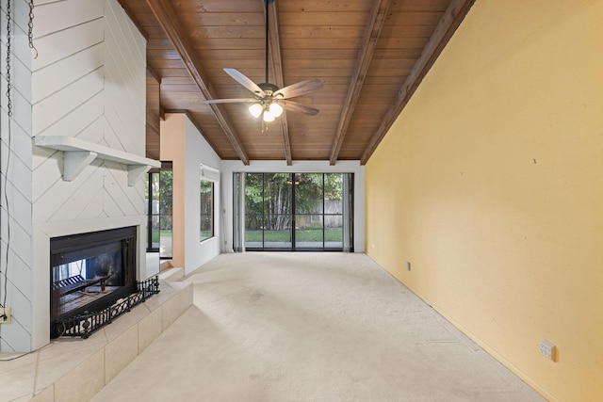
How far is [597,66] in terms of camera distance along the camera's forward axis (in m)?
1.70

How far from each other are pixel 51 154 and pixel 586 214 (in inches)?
145

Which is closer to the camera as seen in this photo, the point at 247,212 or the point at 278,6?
the point at 278,6

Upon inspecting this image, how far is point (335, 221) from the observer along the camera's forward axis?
8.24 m

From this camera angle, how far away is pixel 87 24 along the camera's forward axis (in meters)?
2.45

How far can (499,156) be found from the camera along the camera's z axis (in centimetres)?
249

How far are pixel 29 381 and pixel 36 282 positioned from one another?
638 millimetres

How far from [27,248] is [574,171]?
3.67 meters

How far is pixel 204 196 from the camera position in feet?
22.0

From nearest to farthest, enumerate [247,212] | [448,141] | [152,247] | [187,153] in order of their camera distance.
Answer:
[448,141], [187,153], [152,247], [247,212]

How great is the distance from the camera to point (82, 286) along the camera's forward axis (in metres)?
2.51

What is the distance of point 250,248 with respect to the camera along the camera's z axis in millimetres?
7953

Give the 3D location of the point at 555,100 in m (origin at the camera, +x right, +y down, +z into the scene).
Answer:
(1.75, -0.70, 1.95)

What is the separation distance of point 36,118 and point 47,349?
1631mm

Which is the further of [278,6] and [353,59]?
[353,59]

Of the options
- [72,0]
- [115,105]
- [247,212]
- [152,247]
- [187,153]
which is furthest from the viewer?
[247,212]

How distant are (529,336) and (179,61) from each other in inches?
192

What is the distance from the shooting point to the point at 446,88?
3.41 m

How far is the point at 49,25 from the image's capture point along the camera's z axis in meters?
2.09

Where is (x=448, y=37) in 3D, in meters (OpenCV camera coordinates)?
(1.72, -1.92, 3.32)

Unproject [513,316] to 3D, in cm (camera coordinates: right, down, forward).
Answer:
(173, 95, 232)

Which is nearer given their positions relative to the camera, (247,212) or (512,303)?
(512,303)

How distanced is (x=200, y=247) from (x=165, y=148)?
6.97 ft
